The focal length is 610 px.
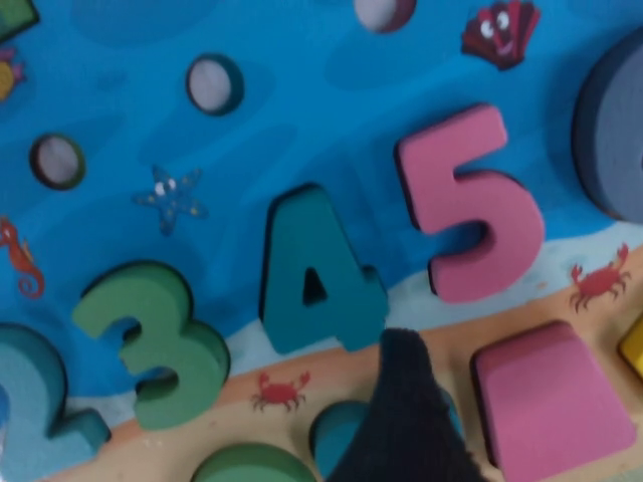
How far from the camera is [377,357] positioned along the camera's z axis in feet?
0.495

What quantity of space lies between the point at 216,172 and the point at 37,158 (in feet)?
0.136

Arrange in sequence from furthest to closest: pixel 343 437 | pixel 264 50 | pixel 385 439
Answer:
1. pixel 343 437
2. pixel 264 50
3. pixel 385 439

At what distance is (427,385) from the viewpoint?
0.294 ft

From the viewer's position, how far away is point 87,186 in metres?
0.140

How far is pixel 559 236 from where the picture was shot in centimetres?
13.9

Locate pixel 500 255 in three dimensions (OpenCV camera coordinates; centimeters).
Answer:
(3.9, 0.2, 13.3)

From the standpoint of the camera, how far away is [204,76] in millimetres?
134

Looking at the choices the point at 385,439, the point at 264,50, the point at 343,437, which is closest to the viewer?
the point at 385,439

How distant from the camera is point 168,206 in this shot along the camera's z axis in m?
0.140

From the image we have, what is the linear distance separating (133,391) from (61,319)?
0.025 m

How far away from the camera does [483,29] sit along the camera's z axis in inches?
4.97

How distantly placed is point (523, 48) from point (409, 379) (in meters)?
0.076

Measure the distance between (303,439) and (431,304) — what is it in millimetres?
48

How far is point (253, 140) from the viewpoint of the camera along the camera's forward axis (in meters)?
0.135

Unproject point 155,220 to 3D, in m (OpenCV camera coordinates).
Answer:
(-0.039, -0.006, 0.142)

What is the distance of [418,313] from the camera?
0.149 meters

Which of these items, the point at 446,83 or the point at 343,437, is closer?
the point at 446,83

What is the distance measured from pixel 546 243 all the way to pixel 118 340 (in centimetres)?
10.5

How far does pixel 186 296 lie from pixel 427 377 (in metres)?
0.072

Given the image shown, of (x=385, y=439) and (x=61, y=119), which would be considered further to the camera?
(x=61, y=119)

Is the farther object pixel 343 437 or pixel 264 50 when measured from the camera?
pixel 343 437

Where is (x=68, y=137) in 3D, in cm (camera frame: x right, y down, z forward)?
(-5.7, -2.5, 13.7)
